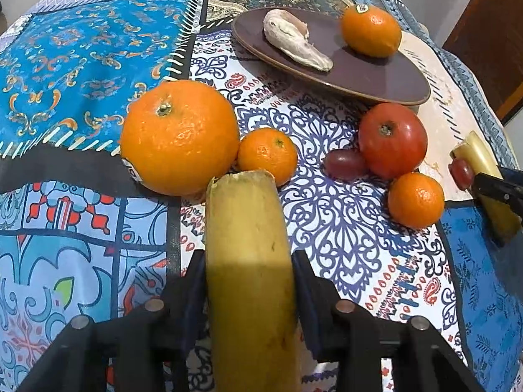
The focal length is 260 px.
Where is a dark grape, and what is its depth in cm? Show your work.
Location: (345, 164)
Endpoints: (344, 149), (346, 182)
Apparent size = √((346 - 344)² + (182 - 149)²) = 33 px
Physical size ≈ 2.0 cm
Distance = focal length × physical size / apparent size = 260 × 2.0 / 33 = 15.8 cm
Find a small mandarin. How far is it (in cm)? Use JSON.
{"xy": [267, 155], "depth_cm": 12.8}
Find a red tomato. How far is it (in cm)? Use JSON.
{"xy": [393, 140], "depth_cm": 12.9}
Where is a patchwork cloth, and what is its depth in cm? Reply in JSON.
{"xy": [59, 61], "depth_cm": 14.8}
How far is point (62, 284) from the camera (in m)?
0.095
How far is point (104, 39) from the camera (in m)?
0.175
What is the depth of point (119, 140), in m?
0.147
